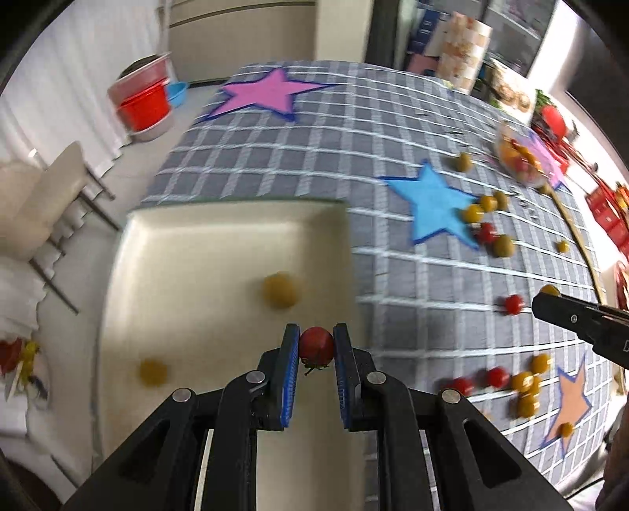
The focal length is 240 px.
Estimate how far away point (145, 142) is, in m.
1.097
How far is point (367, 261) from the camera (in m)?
0.206
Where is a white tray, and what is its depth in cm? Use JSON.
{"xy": [184, 304], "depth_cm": 18.0}
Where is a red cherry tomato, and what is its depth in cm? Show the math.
Pixel: (315, 341)
Edge pixels: (316, 326), (316, 368)
Size in the image = 368 - 326 = 42 px
Physical size ≈ 2.0 cm
Depth = focal length × physical size / size in the image = 240 × 2.0 / 42 = 11.4 cm
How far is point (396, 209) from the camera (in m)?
0.230
